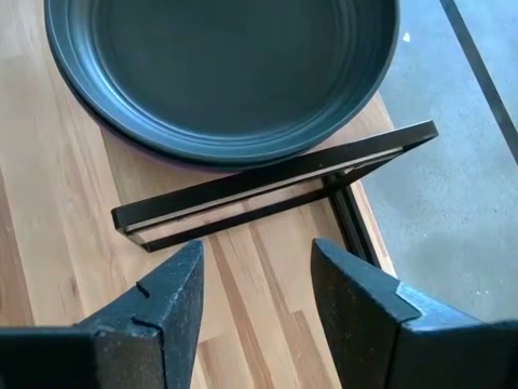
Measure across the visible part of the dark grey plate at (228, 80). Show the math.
Actual size: about 16.2 cm
Edge pixels: (68, 83), (379, 83)
Apparent size = 379 - 68 = 311 px
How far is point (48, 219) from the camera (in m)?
0.34
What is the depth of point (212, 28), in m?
0.21
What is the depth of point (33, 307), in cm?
32.5
